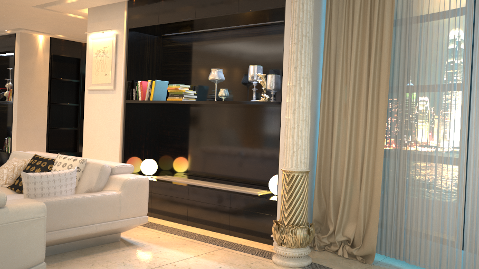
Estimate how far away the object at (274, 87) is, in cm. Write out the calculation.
Endpoints: (273, 74), (273, 101)
True size ≈ 29.7 cm
Size in pixels = 101 − 74 = 27 px
Focal length ≈ 470 px
Distance from the camera = focal length × true size ÷ size in pixels = 470 × 29.7 ÷ 27 = 517.0 cm
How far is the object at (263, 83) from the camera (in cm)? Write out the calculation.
Endpoints: (263, 73), (262, 101)
True size ≈ 28.6 cm
Size in pixels = √((263 − 262)² + (101 − 73)²) = 28 px
Distance from the camera = focal length × true size ÷ size in pixels = 470 × 28.6 ÷ 28 = 480.1 cm
